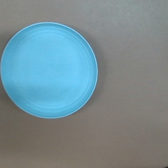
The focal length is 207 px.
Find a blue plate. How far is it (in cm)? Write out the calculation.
Pixel: (48, 70)
Endpoints: (0, 70), (97, 70)
Size in the image = 97 - 0 = 97 px
Physical size ≈ 20.6 cm
Distance from the camera = focal length * physical size / size in the image = 207 * 20.6 / 97 = 44.0 cm
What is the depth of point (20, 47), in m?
0.425
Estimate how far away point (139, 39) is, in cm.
41.0
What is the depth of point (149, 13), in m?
0.392
